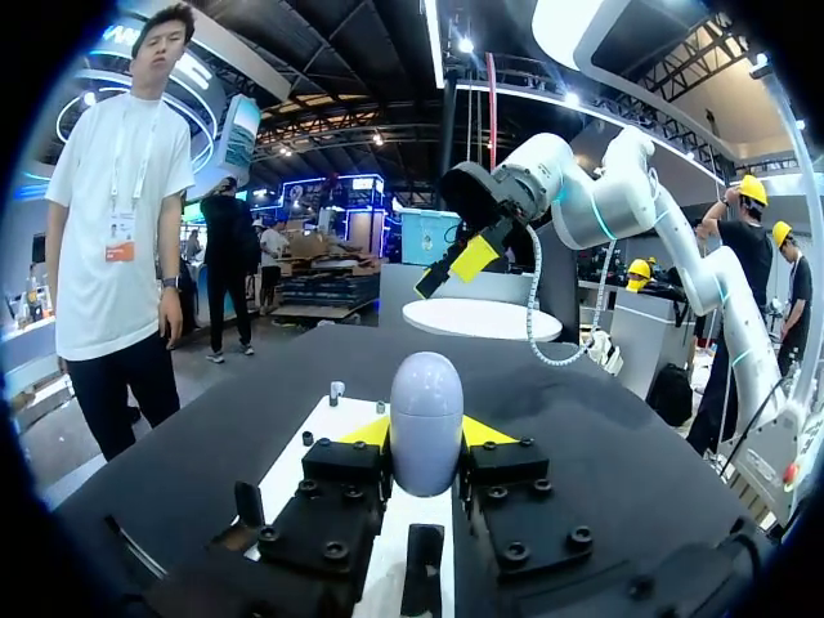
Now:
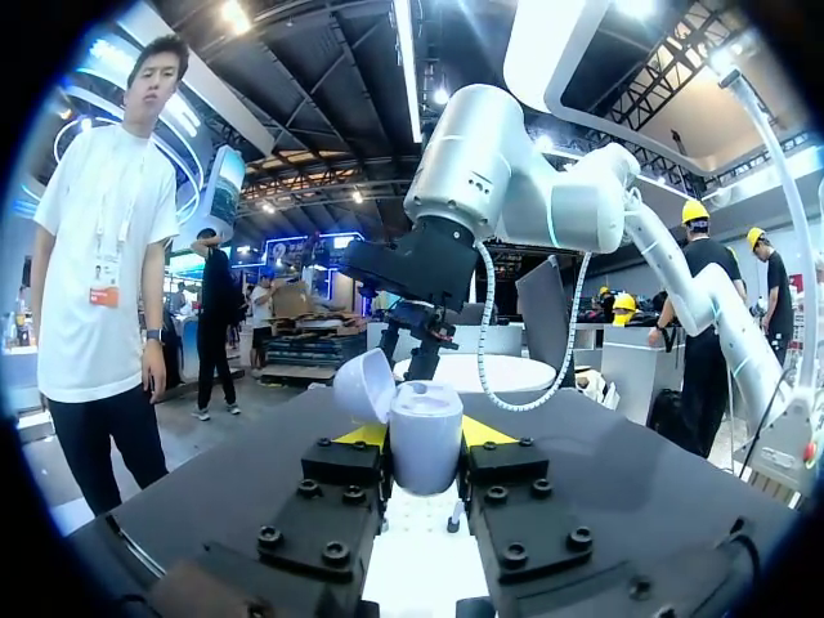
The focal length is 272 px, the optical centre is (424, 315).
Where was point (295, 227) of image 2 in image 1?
[313, 169]
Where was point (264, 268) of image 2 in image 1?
[281, 210]
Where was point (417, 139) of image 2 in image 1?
[440, 85]
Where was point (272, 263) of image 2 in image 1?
[289, 205]
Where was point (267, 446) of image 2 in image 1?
[274, 378]
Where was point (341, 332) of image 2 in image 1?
[357, 272]
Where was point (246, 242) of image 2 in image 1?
[263, 185]
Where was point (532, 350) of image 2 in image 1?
[542, 303]
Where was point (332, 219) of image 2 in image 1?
[352, 161]
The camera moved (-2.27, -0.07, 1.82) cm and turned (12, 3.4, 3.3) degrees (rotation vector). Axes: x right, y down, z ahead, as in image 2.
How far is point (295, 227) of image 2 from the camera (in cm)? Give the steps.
Match in image 1: (313, 169)
Lens distortion: too large to triangulate
Depth ≈ 577.3 cm
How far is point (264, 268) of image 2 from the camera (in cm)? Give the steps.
Match in image 1: (281, 210)
Lens distortion: too large to triangulate
Depth ≈ 546.5 cm
